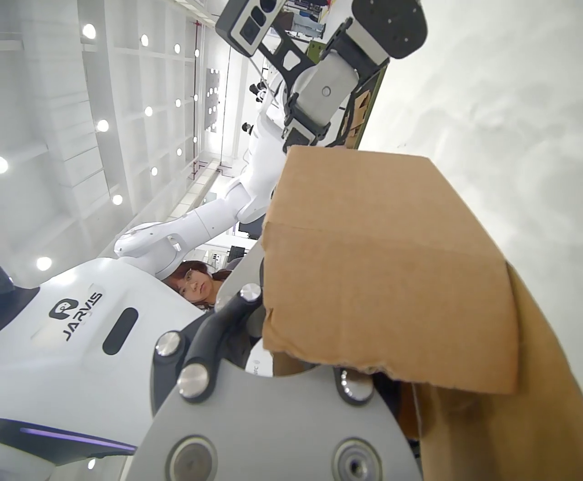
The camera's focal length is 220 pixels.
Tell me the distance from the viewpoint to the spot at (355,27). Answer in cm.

Roughly 15.5 cm.

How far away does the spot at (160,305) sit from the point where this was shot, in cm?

Roughly 36.0 cm.

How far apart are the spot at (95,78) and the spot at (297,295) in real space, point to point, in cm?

Roughly 547.4 cm.

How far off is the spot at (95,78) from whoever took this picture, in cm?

Roughly 350.1 cm.

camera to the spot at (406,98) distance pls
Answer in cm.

Roughly 43.1 cm.

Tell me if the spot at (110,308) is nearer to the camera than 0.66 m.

Yes.

